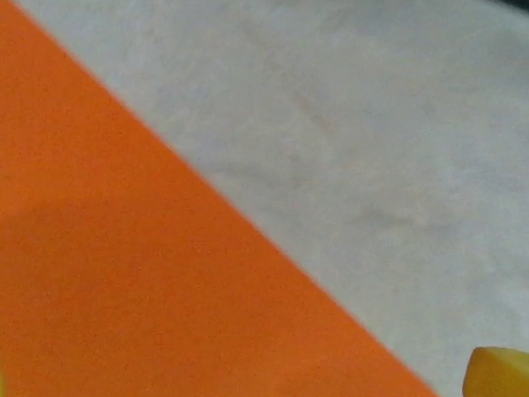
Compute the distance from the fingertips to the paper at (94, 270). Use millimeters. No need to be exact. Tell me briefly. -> The paper at (94, 270) sits 51 mm from the gripper's fingertips.
